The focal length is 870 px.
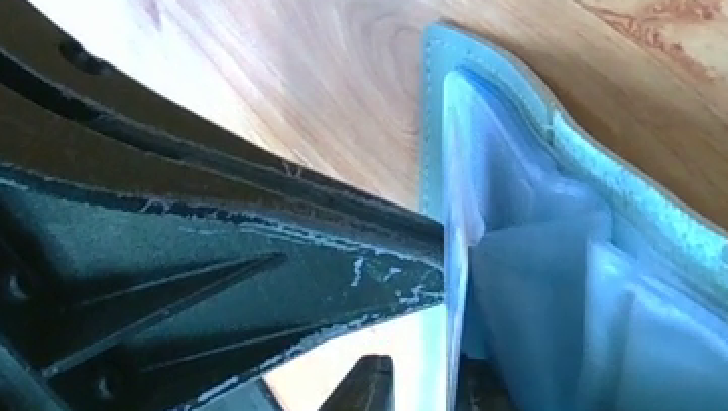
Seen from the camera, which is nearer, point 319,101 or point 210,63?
point 319,101

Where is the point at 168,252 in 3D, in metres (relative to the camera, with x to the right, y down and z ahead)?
(-0.035, 0.009, 0.161)

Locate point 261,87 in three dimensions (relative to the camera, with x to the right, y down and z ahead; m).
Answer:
(-0.031, -0.035, 0.269)

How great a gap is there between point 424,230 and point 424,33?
0.042 meters

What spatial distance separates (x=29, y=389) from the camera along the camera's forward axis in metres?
0.160

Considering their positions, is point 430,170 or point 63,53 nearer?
point 63,53

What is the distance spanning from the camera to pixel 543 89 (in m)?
0.147

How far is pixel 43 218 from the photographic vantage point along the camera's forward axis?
0.154 metres

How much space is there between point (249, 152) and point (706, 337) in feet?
0.296

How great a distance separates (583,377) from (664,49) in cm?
5.0

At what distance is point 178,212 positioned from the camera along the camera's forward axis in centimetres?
14.8

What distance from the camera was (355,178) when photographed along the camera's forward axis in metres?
0.227

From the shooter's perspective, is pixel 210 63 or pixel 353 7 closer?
pixel 353 7

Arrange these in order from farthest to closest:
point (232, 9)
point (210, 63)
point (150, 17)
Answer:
point (150, 17)
point (210, 63)
point (232, 9)

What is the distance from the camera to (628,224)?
0.125 meters

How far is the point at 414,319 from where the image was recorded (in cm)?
21.6

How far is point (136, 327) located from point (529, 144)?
79mm

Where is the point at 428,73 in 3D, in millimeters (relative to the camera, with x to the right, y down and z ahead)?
(14, -27, 180)

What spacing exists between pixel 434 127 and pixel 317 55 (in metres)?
0.055

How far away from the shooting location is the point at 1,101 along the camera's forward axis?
5.55 inches

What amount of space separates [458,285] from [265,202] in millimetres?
37

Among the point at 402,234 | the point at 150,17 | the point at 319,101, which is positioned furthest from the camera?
the point at 150,17

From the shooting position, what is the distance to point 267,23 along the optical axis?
25.2 cm
